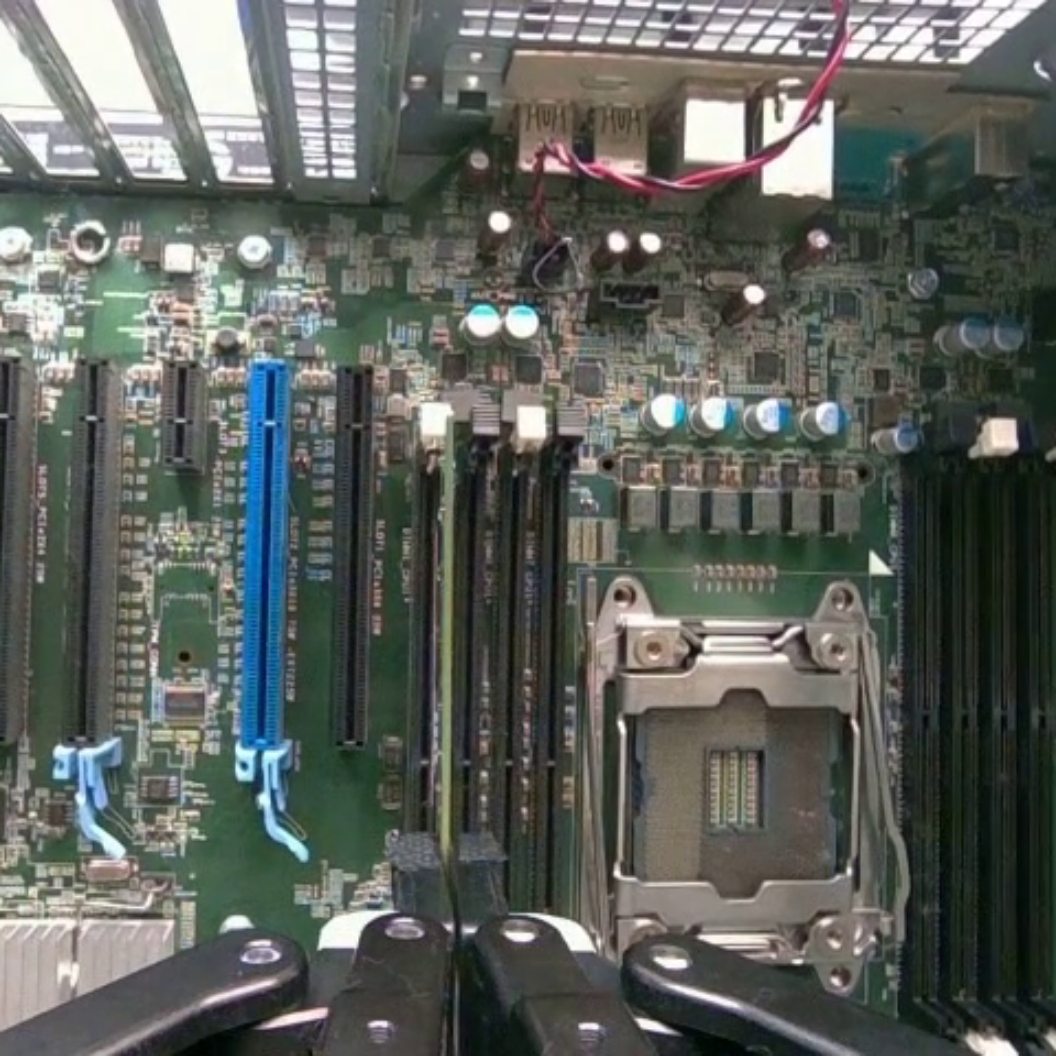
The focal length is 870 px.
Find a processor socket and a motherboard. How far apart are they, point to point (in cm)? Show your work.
Processor socket: at (733, 768), depth: about 21.3 cm
Motherboard: at (755, 333), depth: about 22.0 cm
Gap in the image plane: about 10.9 cm
Depth gap = 22.0 - 21.3 = 0.7 cm
Straight-line distance = sqrt(gap in the image plane^2 + depth gap^2) = sqrt(10.9^2 + 0.7^2) = 10.9 cm
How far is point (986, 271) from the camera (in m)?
0.22
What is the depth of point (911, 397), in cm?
22.1
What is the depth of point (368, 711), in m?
0.21
